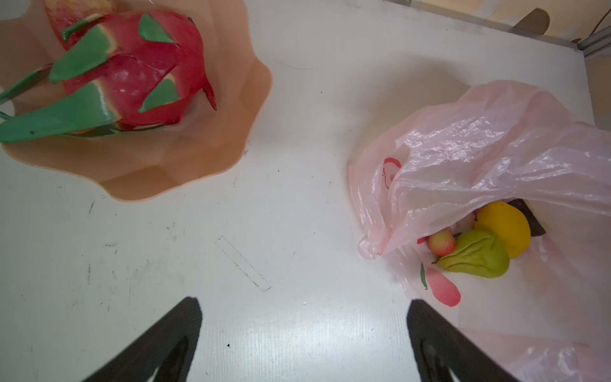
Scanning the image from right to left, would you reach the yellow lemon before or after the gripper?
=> before
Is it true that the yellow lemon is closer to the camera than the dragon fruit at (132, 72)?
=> no
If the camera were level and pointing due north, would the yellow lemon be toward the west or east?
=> east
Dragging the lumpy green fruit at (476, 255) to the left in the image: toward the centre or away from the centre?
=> toward the centre
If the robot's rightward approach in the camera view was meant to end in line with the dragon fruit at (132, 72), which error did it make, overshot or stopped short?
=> overshot
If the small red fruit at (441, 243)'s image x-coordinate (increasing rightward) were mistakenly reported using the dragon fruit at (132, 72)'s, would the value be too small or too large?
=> too small
